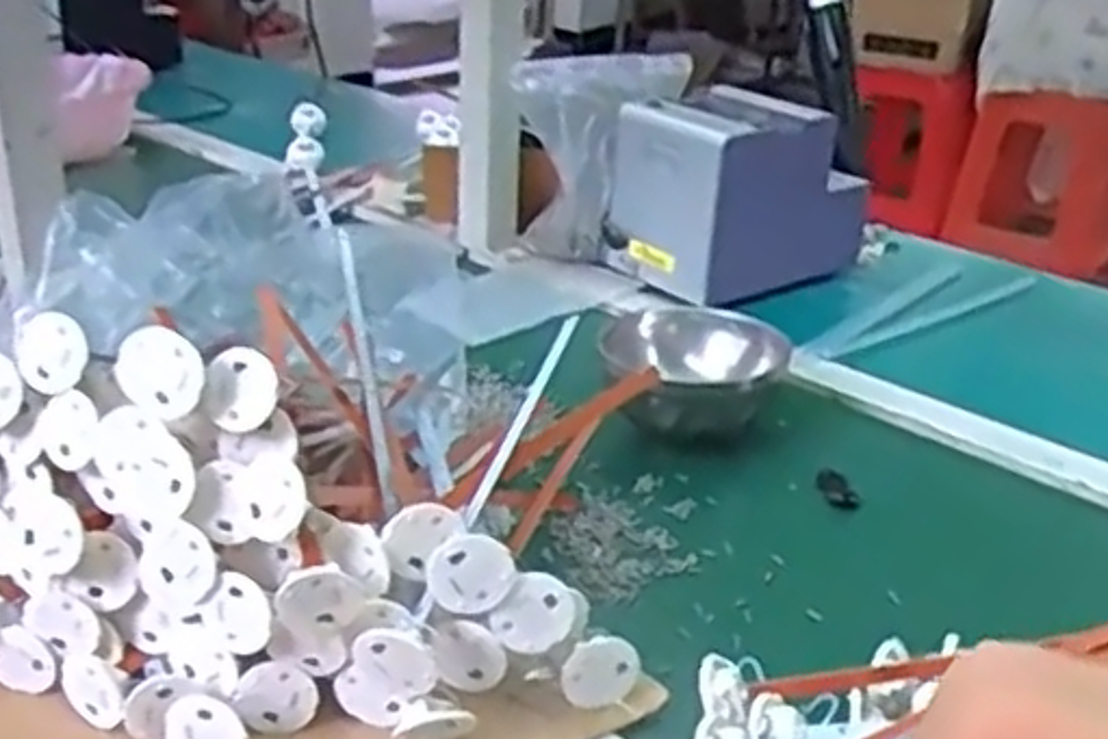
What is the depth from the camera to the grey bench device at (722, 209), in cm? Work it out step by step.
Edges: (609, 200), (867, 200)
Real size parallel to the image plane: about 22.2 cm
Size in the image = 867 - 609 = 258 px
Focal length: about 1290 px
Distance from the camera = focal length * real size / size in the image = 1290 * 22.2 / 258 = 111.0 cm
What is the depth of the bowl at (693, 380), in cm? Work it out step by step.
Edges: (599, 352), (793, 352)
Real size parallel to the image plane: about 13.2 cm
Size in the image = 793 - 599 = 194 px
Distance from the camera = focal length * real size / size in the image = 1290 * 13.2 / 194 = 87.8 cm
